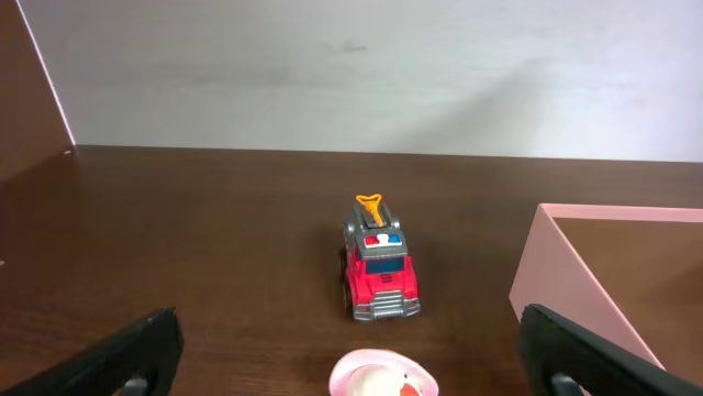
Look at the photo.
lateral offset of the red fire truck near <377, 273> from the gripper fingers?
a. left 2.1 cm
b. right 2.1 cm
b.
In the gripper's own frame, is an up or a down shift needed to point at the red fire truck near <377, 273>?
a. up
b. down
b.
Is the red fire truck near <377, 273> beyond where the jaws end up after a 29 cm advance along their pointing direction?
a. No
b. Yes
a.
